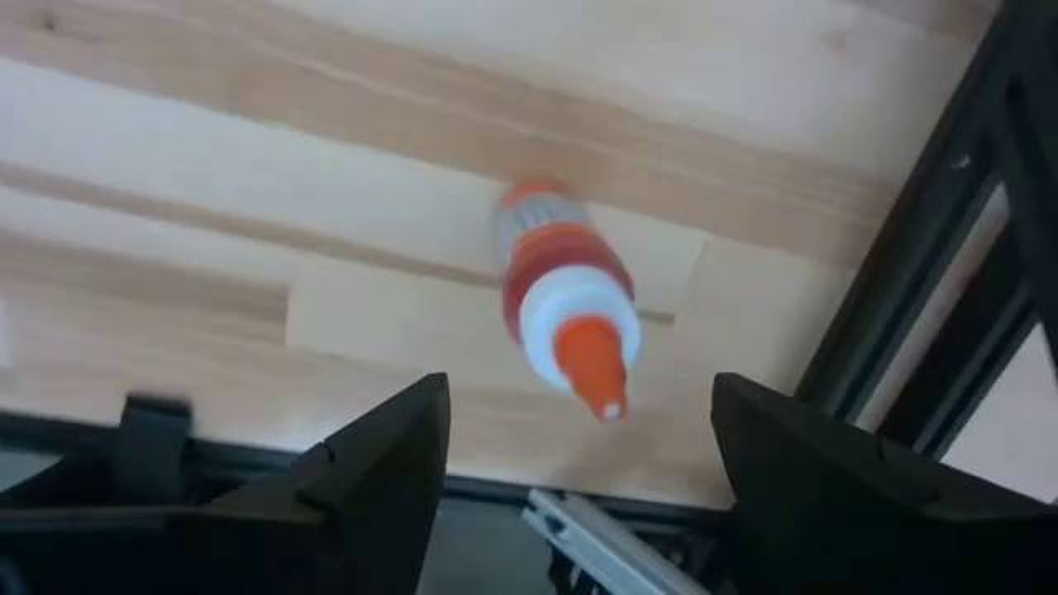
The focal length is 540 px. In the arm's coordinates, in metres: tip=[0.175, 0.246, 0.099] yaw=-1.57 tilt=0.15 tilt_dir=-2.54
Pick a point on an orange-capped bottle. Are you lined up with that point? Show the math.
Orange-capped bottle: pixel (562, 306)
Going straight down, the gripper lands at: (582, 390)
Error right in the image ~ -0.002 m
Error up in the image ~ 0.010 m
Image right, in the arm's axes = (cos(yaw), sin(yaw)) = (cos(-1.57), sin(-1.57)) = (0.001, -1.000)
Image up, in the arm's axes = (-sin(yaw), cos(yaw)) = (1.000, 0.001)
Move = error right * image right + error up * image up = -0.002 * (0.001, -1.000) + 0.010 * (1.000, 0.001) = (0.010, 0.002) m
New position = tip + move = (0.175, 0.246) + (0.010, 0.002) = (0.185, 0.248) m
Length of the move = sqrt(0.010**2 + 0.002**2) = 0.010 m
Lined up (within 0.02 m)? 0.010 < 0.02, so yes
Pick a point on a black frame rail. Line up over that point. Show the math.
Black frame rail: pixel (928, 248)
Going straight down, the gripper lands at: (582, 390)
Error right in the image ~ 0.158 m
Error up in the image ~ -0.013 m (measured parallel to the ground, though from here the point appears above the landing spot)
Image right, in the arm's axes = (cos(yaw), sin(yaw)) = (cos(-1.57), sin(-1.57)) = (0.001, -1.000)
Image up, in the arm's axes = (-sin(yaw), cos(yaw)) = (1.000, 0.001)
Move = error right * image right + error up * image up = 0.158 * (0.001, -1.000) + (-0.013) * (1.000, 0.001) = (-0.013, -0.158) m
New position = tip + move = (0.175, 0.246) + (-0.013, -0.158) = (0.162, 0.088) m
Length of the move = sqrt((-0.013)**2 + (-0.158)**2) = 0.159 m
Lined up before the move (within 0.02 m)? 0.159 >= 0.02, so no
